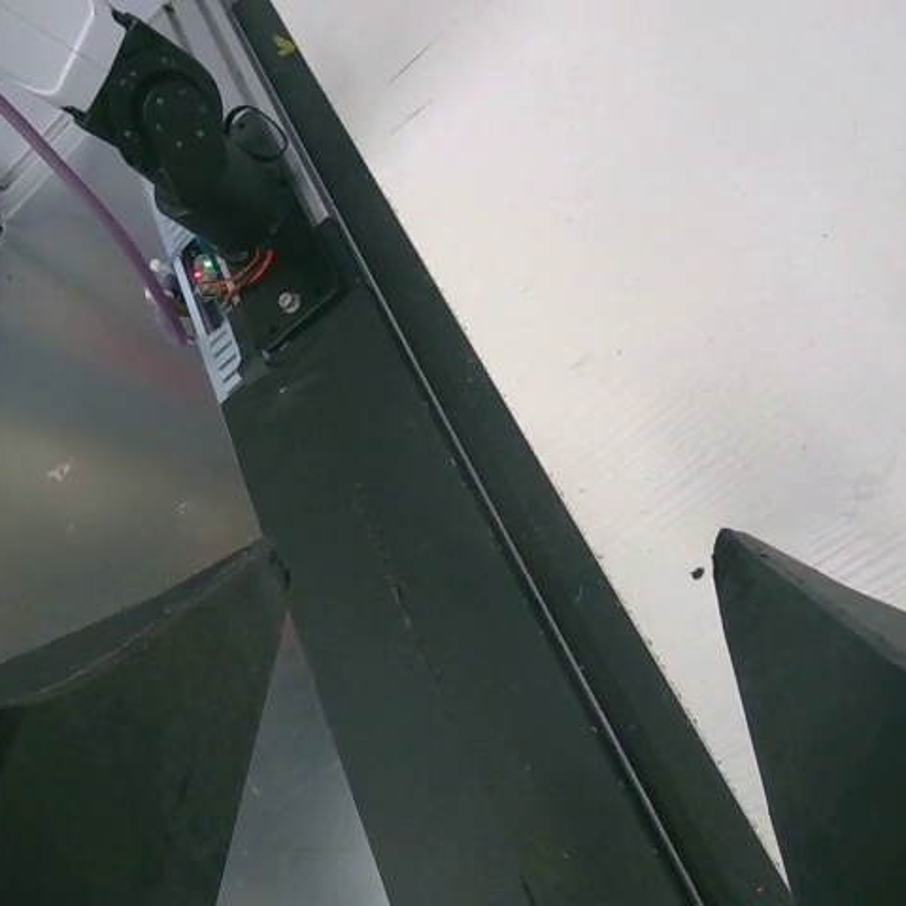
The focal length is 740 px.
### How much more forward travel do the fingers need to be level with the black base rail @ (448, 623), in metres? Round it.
0.09 m

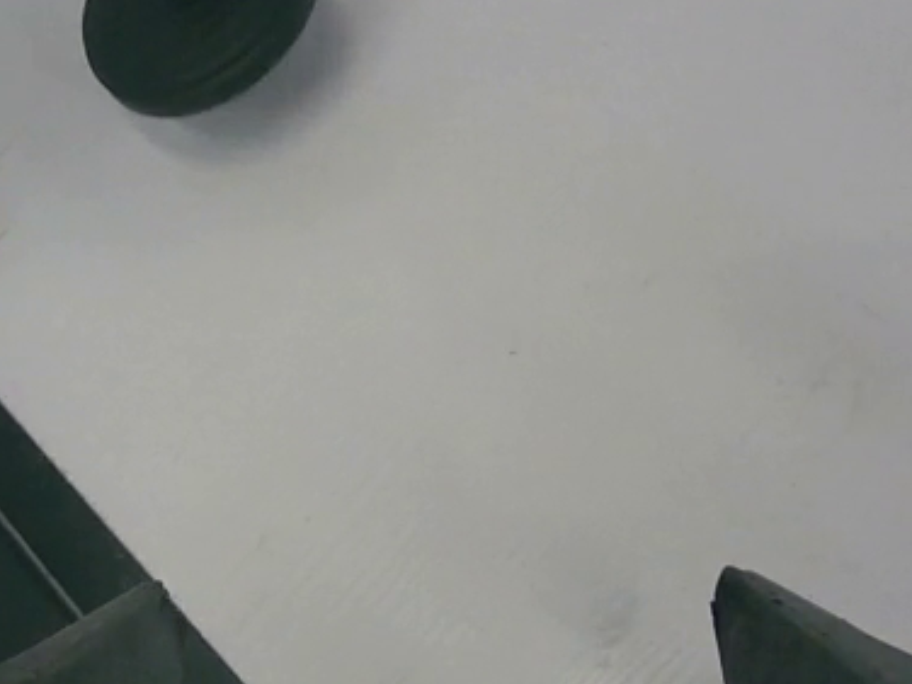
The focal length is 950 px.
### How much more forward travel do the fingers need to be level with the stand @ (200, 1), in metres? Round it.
0.34 m

